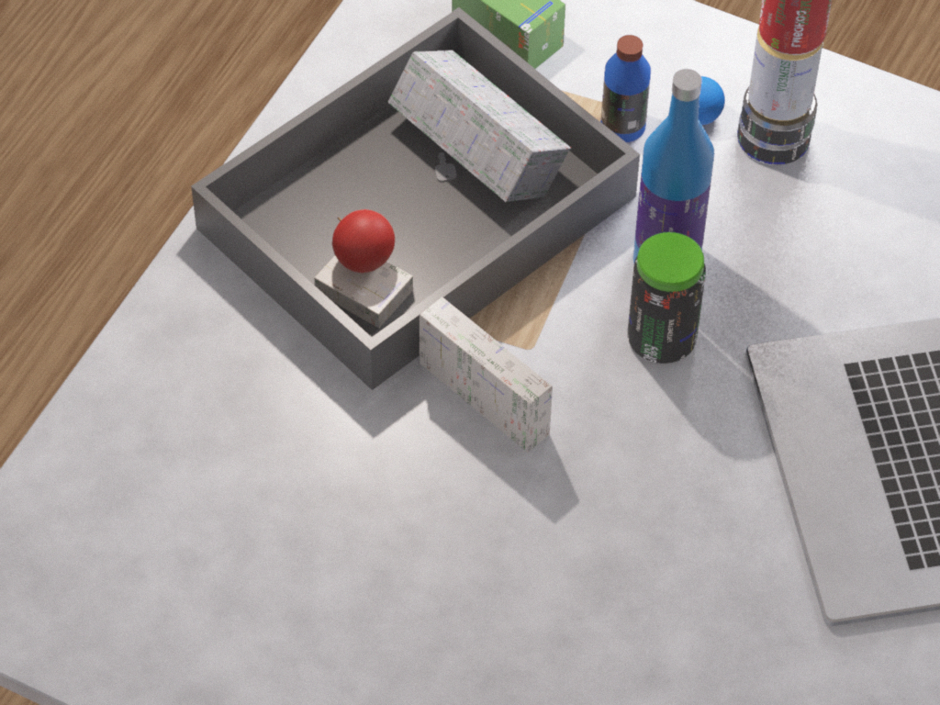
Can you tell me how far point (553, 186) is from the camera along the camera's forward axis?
301.7 centimetres

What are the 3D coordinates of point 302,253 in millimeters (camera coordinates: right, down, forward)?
(-187, -110, 2958)

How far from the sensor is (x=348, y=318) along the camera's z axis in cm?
281.7

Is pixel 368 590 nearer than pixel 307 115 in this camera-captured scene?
Yes

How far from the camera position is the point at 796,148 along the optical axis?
3021 mm

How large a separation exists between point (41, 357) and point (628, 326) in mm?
1146

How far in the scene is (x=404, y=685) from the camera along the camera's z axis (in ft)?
8.676

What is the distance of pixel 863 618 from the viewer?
268.4cm

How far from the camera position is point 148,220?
3.866 m

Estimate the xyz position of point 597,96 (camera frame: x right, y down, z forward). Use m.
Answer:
(0.149, -0.299, 3.101)

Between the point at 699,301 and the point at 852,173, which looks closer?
the point at 699,301

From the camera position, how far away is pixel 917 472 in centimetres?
278.3

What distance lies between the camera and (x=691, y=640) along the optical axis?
8.784ft

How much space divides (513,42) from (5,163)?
1116 millimetres

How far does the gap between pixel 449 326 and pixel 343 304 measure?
0.543ft

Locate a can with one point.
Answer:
(782, 82)

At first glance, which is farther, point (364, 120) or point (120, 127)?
point (120, 127)

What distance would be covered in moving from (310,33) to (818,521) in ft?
5.291

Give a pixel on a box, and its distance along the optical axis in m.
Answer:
(478,125), 2.960 m
